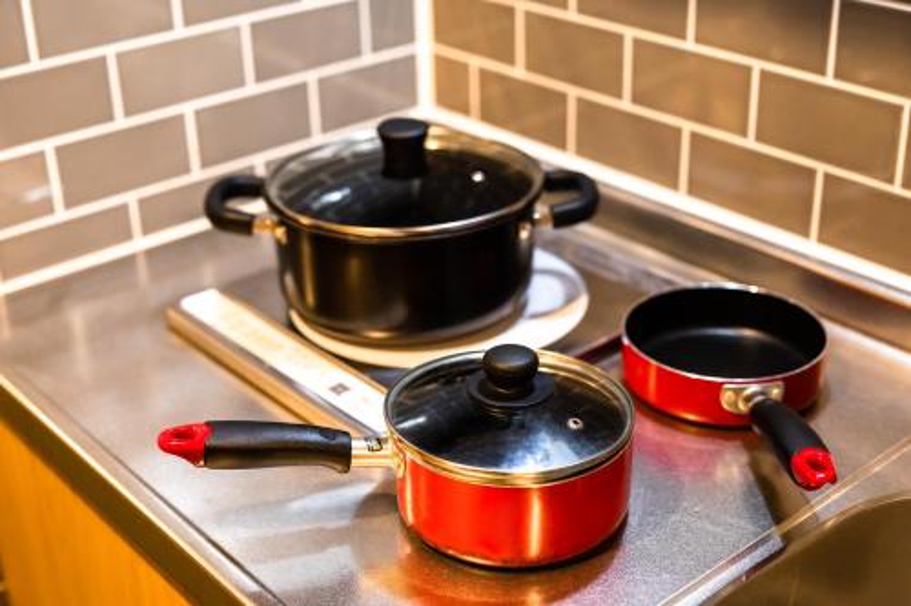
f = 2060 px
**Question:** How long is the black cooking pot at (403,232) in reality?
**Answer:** around 0.29 m

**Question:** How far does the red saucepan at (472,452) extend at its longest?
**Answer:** around 0.31 m

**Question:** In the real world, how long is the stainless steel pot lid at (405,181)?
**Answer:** around 0.21 m

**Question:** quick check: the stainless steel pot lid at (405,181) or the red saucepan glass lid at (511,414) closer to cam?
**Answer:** the red saucepan glass lid

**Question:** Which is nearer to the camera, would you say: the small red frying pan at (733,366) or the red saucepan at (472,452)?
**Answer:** the red saucepan

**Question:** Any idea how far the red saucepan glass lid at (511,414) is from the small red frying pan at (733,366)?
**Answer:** around 0.26 m

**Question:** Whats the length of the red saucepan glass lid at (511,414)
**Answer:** around 0.16 m

